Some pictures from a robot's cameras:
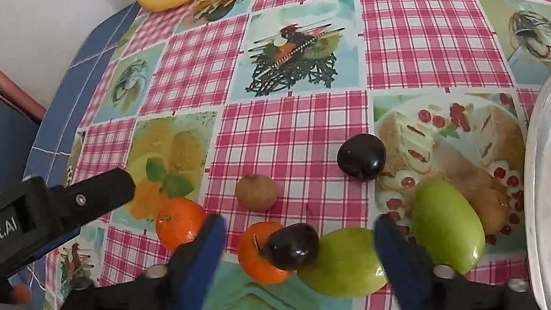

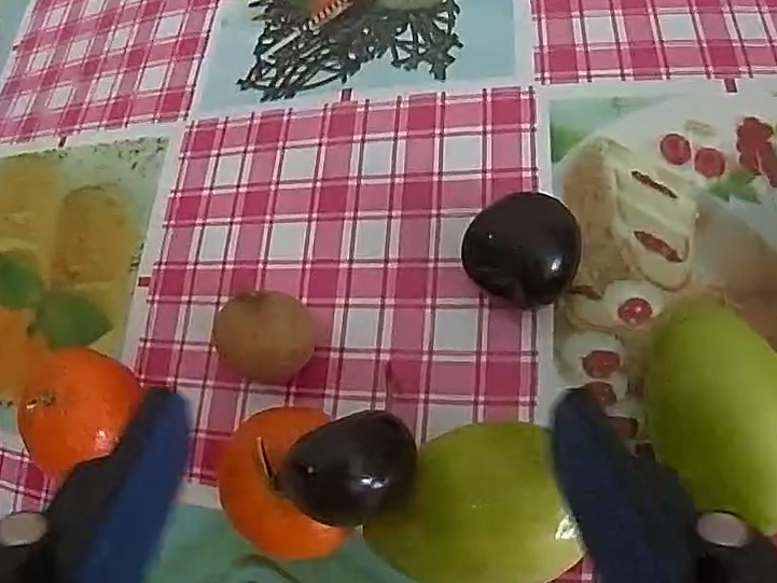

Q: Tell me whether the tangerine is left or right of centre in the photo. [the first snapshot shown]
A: left
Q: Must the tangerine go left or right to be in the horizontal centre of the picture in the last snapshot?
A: right
